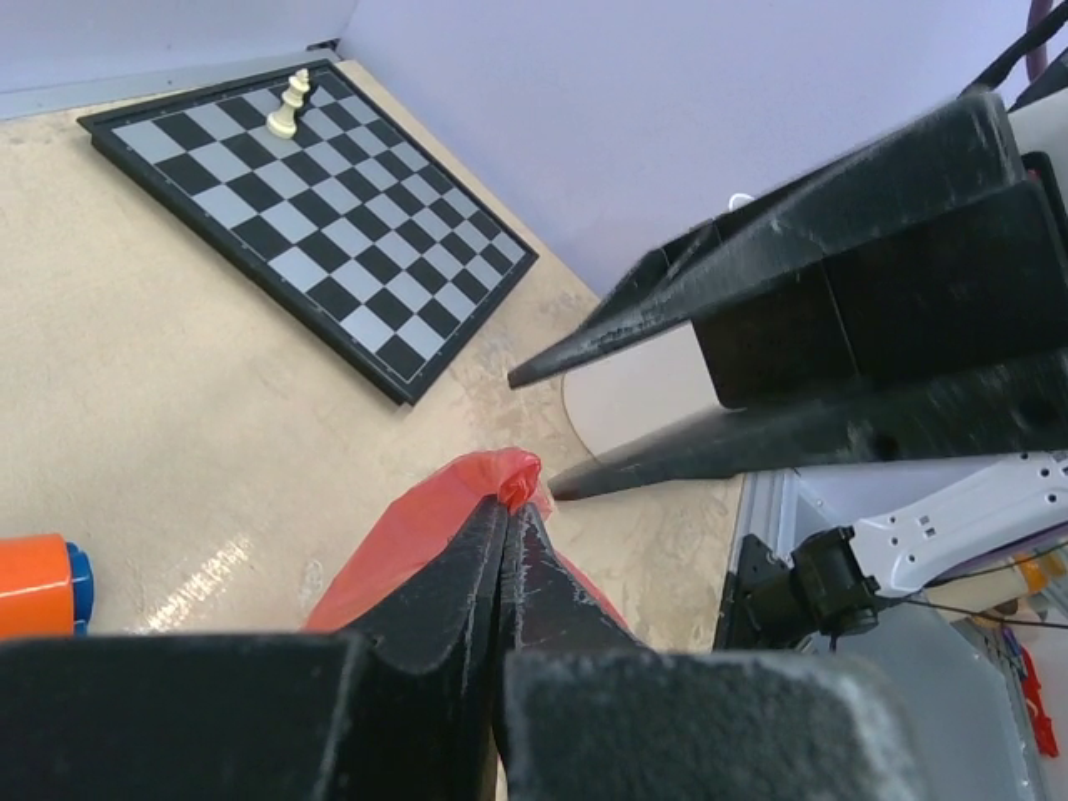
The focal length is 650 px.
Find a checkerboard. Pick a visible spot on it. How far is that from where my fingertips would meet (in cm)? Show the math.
Where the fingertips would meet: pixel (508, 513), depth ≈ 14.8 cm
Checkerboard: pixel (342, 217), depth ≈ 58.6 cm
Ahead = object depth - fingertip depth = 58.6 - 14.8 = 43.8 cm
Right of the fingertips ≈ -17.4 cm
Down from the fingertips ≈ -19.4 cm
Total distance = √(ahead² + right² + down²) = √(43.8² + (-17.4)² + (-19.4)²) = 51.0 cm
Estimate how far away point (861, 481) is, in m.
0.882
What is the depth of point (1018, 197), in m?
0.146
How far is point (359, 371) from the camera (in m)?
0.526
